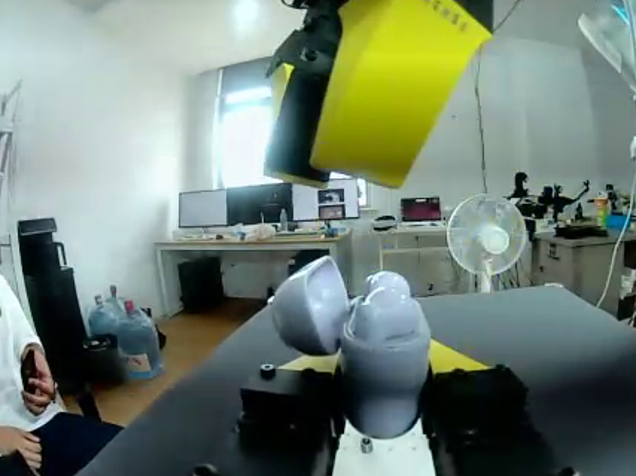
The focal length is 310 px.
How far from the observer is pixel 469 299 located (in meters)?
0.598

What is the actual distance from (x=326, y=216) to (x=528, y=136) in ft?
6.471

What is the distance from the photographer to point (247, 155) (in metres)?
3.130

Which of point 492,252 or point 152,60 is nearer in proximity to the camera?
point 492,252

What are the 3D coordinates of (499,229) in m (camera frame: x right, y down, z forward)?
(0.655, -0.025, 1.002)

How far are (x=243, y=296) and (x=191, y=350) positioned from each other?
3.646 feet

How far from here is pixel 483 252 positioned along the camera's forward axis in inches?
42.18

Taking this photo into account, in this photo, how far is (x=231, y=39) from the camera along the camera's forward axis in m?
2.406

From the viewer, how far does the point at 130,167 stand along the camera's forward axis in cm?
232.4

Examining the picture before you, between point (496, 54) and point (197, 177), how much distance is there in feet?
10.780

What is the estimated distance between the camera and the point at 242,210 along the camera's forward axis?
2705mm

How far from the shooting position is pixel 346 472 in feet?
0.665

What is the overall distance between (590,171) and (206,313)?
3.931 metres

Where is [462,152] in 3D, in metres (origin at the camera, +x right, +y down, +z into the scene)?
(1.263, -0.765, 2.495)

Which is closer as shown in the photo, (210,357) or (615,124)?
(210,357)

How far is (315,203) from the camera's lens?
2.563 meters

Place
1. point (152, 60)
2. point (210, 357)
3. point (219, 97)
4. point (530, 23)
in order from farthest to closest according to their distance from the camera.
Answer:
1. point (219, 97)
2. point (152, 60)
3. point (530, 23)
4. point (210, 357)

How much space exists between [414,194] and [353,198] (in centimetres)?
58.6

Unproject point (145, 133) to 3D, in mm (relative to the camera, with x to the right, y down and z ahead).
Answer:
(-1631, -906, 2452)

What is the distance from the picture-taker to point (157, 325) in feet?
8.235

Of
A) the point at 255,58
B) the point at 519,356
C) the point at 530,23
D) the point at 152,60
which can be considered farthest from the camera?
the point at 255,58

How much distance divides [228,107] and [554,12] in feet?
11.109
